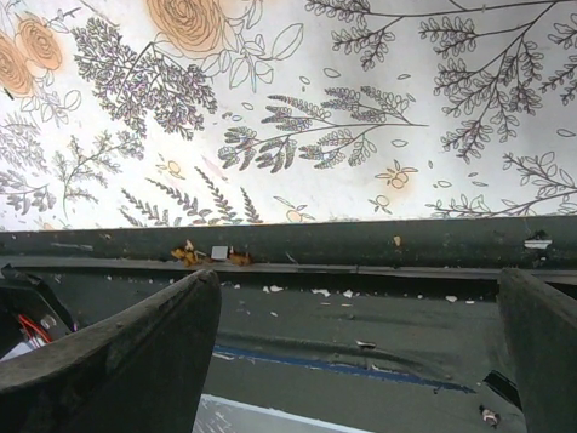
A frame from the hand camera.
<question>Which is nearer to us in this shot, the surface at 136,27 or the surface at 424,432?
1: the surface at 136,27
2: the surface at 424,432</question>
<answer>1</answer>
<question>Range to the surface at 116,303?
1: 141.6 cm
2: 42.9 cm
3: 78.0 cm</question>
<answer>2</answer>
<question>Please report the distance between the lens and the surface at 238,358.
1: 67.3 cm
2: 122.1 cm
3: 37.1 cm
4: 20.4 cm</question>
<answer>3</answer>
<question>hey which is further back, the surface at 504,100 or the surface at 56,331
1: the surface at 56,331
2: the surface at 504,100</question>
<answer>1</answer>
<question>Give the depth of the surface at 95,355 relative to the camera.
1: 3.7 cm
2: 5.8 cm
3: 8.9 cm</question>
<answer>3</answer>
<question>How far is the surface at 116,303 from the surface at 136,27?
1: 46.8 cm
2: 25.1 cm
3: 13.4 cm</question>
<answer>2</answer>
